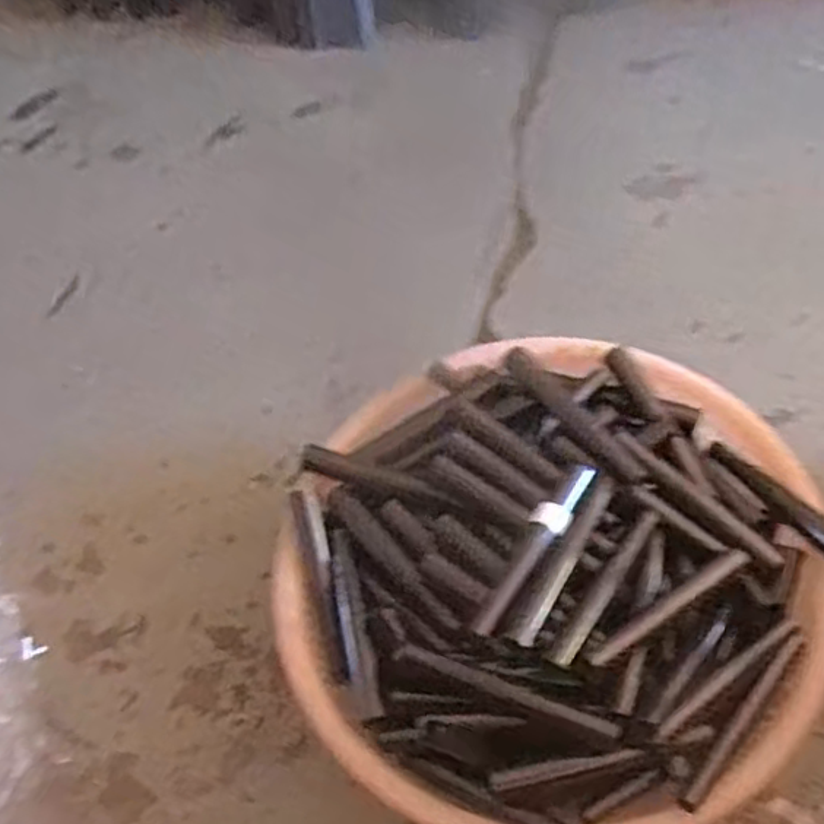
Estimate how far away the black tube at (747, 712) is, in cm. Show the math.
Opposite edges: (798, 634), (684, 809)
True span ~ 14.0 cm
Span in pixels = sqrt((798 - 684)**2 + (809 - 634)**2) = 209 px
Focal length ~ 890 px
Depth = focal length * true span / span in pixels = 890 * 14.0 / 209 = 59.6 cm
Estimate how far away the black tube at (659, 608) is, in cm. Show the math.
Opposite edges: (590, 663), (744, 553)
True span ~ 12.8 cm
Span in pixels = sqrt((744 - 590)**2 + (663 - 553)**2) = 189 px
Depth = focal length * true span / span in pixels = 890 * 12.8 / 189 = 60.3 cm
